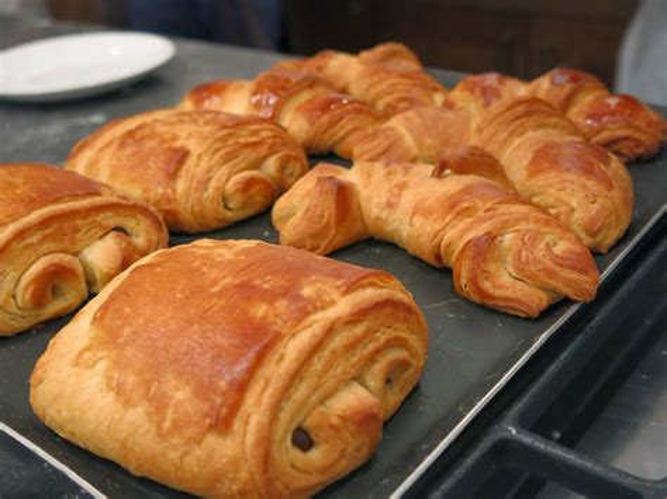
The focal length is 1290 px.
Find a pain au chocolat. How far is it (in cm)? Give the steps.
Pixel: (194, 163)
Edge pixels: (71, 155), (304, 172)
Span in the image = sqrt((304 - 71)^2 + (172 - 155)^2) = 234 px
Physical span ≈ 11.3 cm
Distance = focal length * physical span / span in the image = 1290 * 11.3 / 234 = 62.3 cm
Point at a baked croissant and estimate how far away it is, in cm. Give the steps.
Pixel: (443, 228)
Edge pixels: (291, 189), (595, 273)
Span in the image = sqrt((595 - 291)^2 + (273 - 189)^2) = 315 px
Physical span ≈ 13.7 cm
Distance = focal length * physical span / span in the image = 1290 * 13.7 / 315 = 56.1 cm
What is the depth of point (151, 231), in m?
0.594
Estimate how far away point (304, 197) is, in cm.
60.1
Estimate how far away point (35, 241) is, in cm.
55.0
